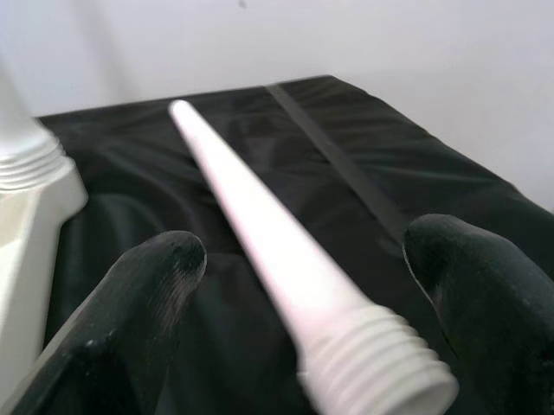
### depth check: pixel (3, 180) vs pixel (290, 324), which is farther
pixel (3, 180)

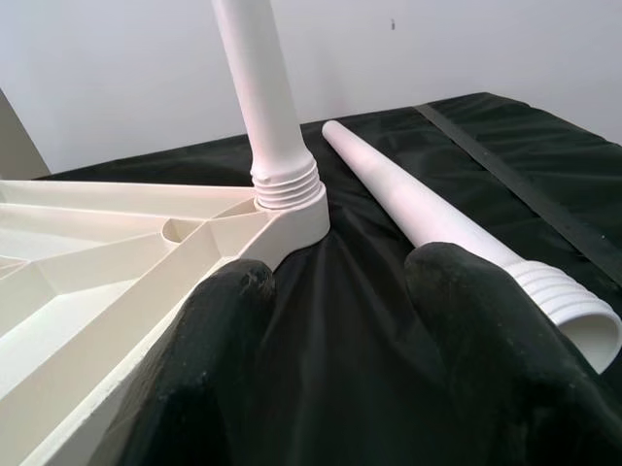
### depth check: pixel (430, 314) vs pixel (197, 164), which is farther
pixel (197, 164)

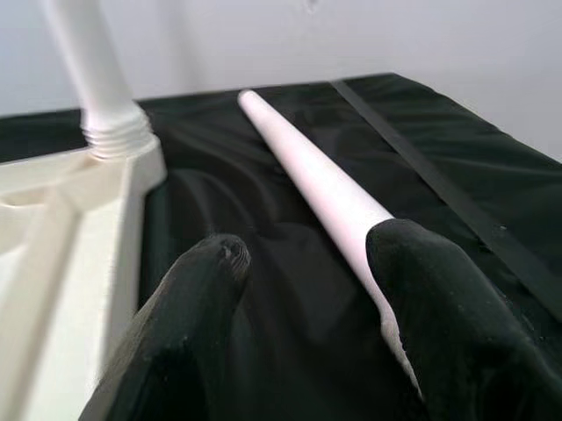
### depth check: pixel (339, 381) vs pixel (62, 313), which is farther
pixel (62, 313)

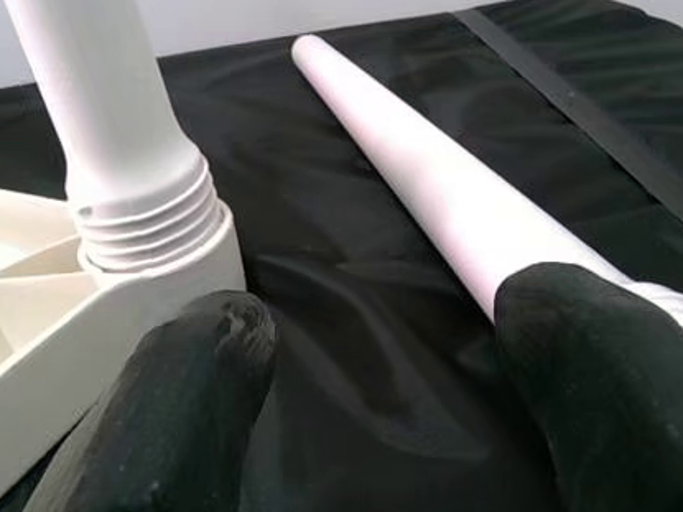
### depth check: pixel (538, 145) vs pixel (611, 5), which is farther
pixel (611, 5)

